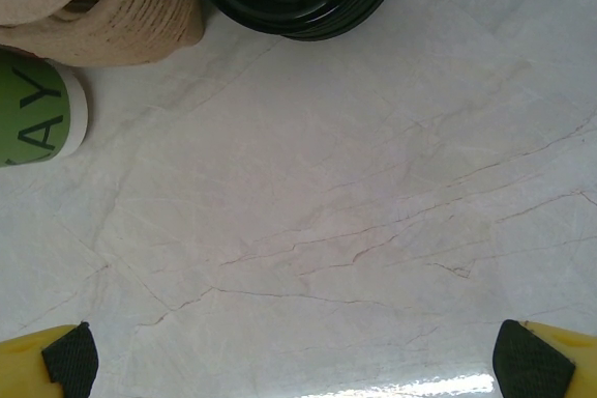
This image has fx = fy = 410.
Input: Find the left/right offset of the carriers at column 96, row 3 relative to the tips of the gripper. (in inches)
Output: The horizontal offset in the image from the tool tip to the carriers at column 96, row 3 is 3.1 inches left.
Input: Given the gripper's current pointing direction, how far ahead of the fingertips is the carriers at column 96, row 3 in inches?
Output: Moving straight along its axis, the tool tip reaches the level of the carriers at column 96, row 3 after 4.4 inches.
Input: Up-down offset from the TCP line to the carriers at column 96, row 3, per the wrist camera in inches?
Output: In the end effector frame, the vertical misalignment between the approach axis and the carriers at column 96, row 3 is 2.7 inches up.
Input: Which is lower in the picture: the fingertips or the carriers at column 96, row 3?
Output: In the picture, the fingertips appear lower than the carriers at column 96, row 3.
